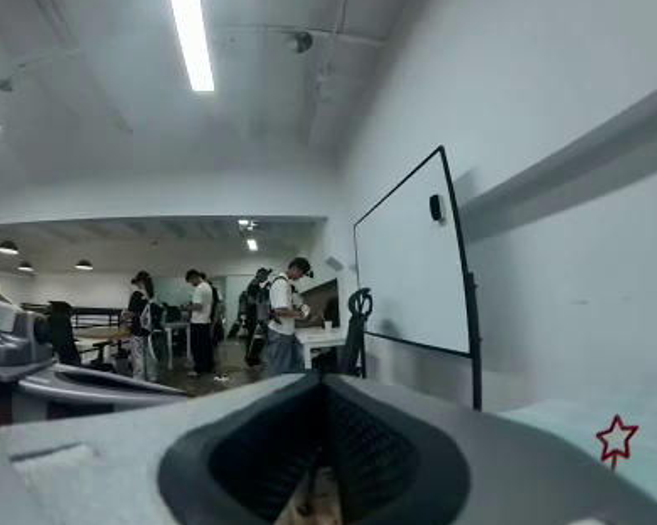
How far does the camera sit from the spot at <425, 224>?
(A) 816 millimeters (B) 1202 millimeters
B
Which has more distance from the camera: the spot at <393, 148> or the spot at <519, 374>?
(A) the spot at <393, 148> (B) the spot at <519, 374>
A
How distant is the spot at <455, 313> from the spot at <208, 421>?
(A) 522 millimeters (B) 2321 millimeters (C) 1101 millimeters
C
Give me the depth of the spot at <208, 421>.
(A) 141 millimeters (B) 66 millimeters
B
